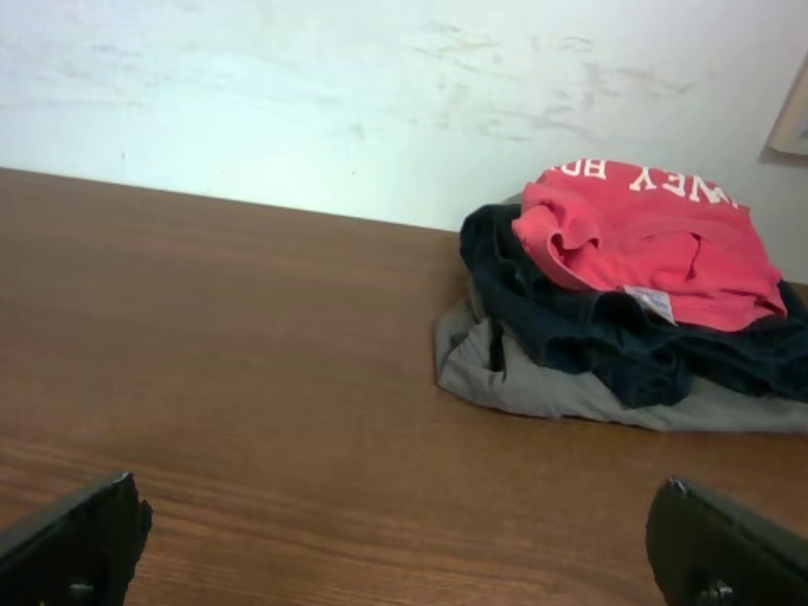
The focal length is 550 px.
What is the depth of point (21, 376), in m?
0.348
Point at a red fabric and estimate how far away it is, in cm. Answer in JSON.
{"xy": [620, 226], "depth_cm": 41.2}
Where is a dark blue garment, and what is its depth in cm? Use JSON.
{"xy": [590, 330], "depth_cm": 34.6}
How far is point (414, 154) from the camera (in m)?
0.583
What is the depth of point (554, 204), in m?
0.411
